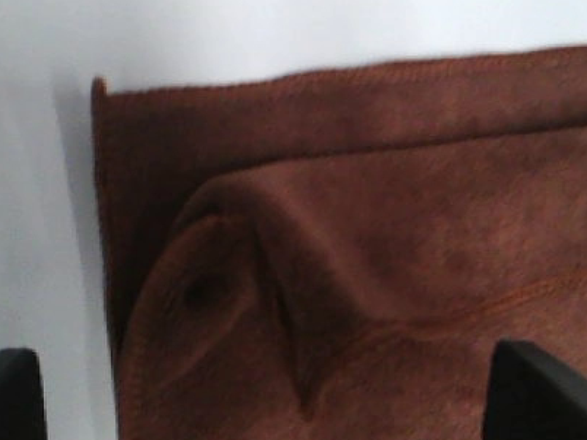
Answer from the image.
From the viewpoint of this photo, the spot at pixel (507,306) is 206mm away.
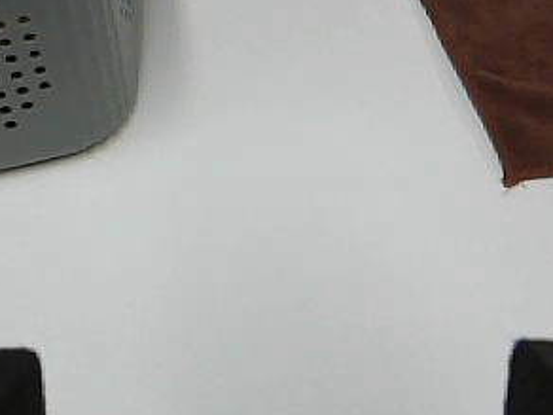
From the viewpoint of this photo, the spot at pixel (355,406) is 392mm away.
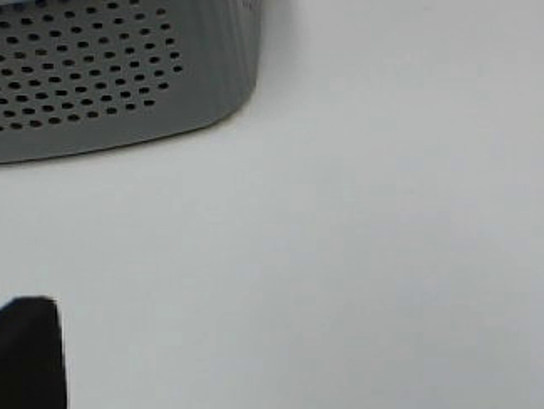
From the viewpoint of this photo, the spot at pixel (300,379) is 390mm away.
